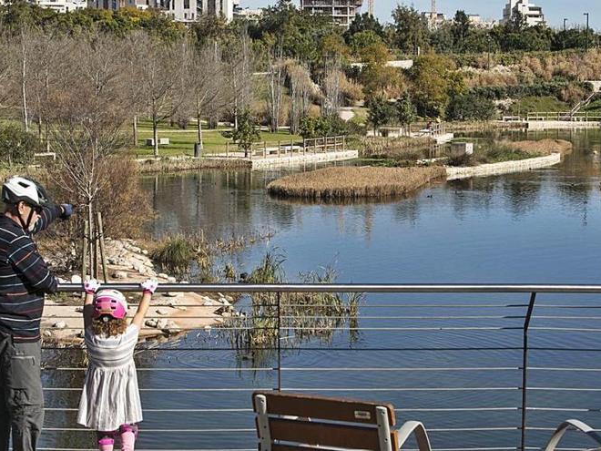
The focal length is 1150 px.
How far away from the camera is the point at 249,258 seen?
24823 millimetres

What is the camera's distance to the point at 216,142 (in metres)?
53.5

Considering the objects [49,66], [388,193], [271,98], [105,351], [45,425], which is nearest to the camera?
[105,351]

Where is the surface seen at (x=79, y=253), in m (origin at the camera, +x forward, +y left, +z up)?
(21.69, 4.15, -0.53)

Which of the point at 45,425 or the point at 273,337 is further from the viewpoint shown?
the point at 273,337

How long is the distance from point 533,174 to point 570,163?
5.00 m

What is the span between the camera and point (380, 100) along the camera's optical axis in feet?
207

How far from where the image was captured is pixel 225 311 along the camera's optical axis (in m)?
18.3

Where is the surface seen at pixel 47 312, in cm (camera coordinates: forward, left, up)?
(1760, 385, -132)

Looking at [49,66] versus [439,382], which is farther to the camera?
[49,66]

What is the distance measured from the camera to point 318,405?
4.32 meters

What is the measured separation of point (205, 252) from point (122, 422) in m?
19.2

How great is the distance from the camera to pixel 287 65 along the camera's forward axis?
74.8 metres

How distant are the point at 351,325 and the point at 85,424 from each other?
12.2 m

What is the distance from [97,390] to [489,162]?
43.2m

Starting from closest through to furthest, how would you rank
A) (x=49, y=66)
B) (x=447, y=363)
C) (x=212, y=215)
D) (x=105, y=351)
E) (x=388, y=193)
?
(x=105, y=351) < (x=447, y=363) < (x=212, y=215) < (x=388, y=193) < (x=49, y=66)

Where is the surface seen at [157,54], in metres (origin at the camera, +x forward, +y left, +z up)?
(57.78, 7.19, 8.58)

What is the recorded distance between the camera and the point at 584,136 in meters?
68.7

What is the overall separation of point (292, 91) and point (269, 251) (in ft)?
127

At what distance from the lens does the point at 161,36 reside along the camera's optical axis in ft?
240

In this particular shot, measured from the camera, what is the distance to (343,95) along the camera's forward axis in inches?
3023

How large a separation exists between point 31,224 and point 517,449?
10.5ft

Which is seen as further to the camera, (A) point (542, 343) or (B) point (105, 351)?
(A) point (542, 343)
